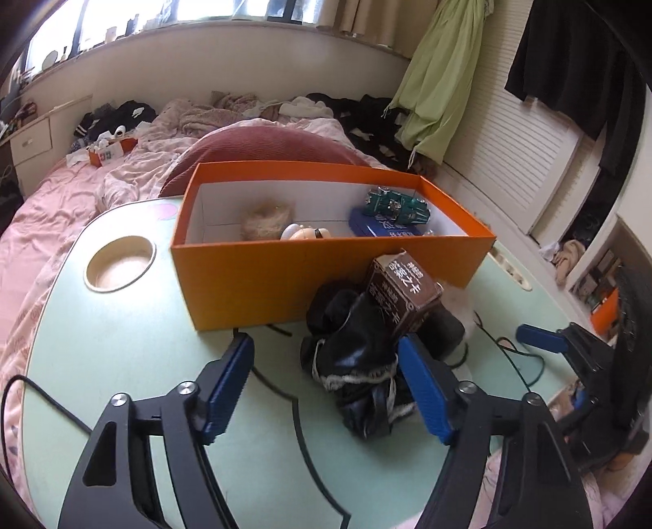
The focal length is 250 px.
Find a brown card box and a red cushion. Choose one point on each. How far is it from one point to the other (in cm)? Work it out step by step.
Brown card box: pixel (403, 293), depth: about 11.9 cm
Red cushion: pixel (261, 147), depth: about 29.6 cm
Difference in the image plane: about 21.6 cm
Depth difference = 29.6 - 11.9 = 17.7 cm
Straight-line distance = sqrt(difference in the image plane^2 + depth difference^2) = sqrt(21.6^2 + 17.7^2) = 27.9 cm
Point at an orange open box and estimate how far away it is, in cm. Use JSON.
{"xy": [324, 277], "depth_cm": 14.3}
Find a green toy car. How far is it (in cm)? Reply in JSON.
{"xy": [397, 205], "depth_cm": 24.2}
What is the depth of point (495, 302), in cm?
22.1
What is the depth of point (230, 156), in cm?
27.8
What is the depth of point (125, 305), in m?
0.142
